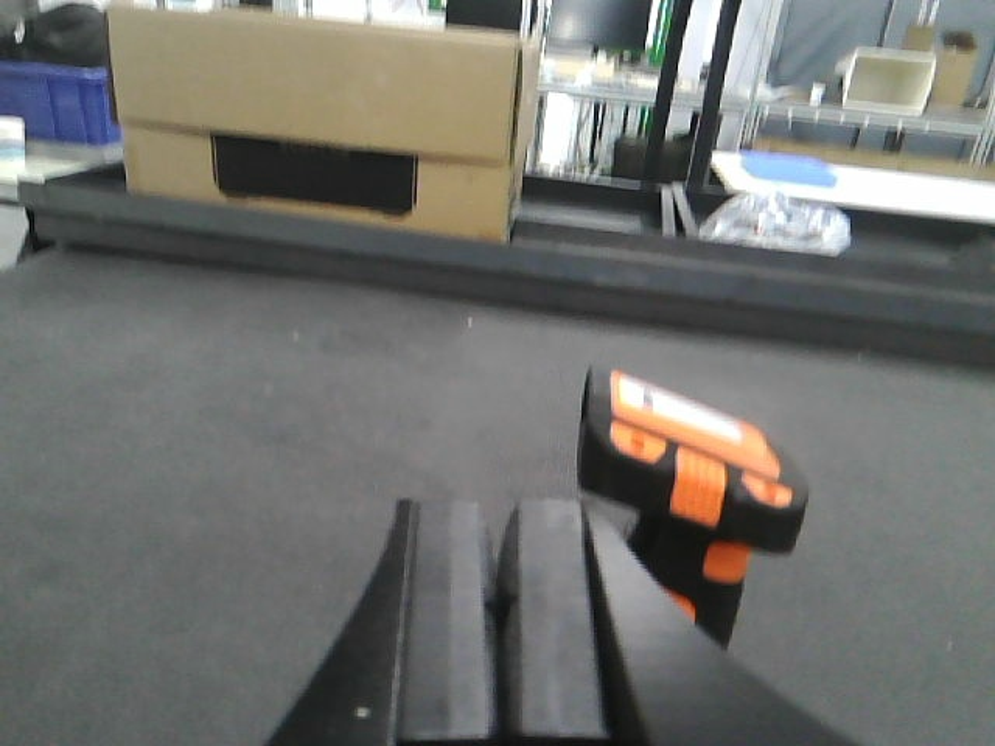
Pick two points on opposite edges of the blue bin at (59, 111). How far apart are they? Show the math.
Physical size ≈ 15.5 cm
Endpoints: (57, 139), (63, 65)
Size in pixels = sqrt((63 - 57)^2 + (139 - 65)^2) = 74 px
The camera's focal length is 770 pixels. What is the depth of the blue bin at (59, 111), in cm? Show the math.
Distance from the camera = focal length * physical size / size in pixels = 770 * 15.5 / 74 = 161.3 cm
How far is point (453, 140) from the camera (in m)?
0.90
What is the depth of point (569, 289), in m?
0.91
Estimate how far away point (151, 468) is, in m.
0.56
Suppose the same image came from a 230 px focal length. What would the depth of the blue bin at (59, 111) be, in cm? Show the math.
Distance from the camera = focal length * physical size / size in pixels = 230 * 15.5 / 74 = 48.2 cm
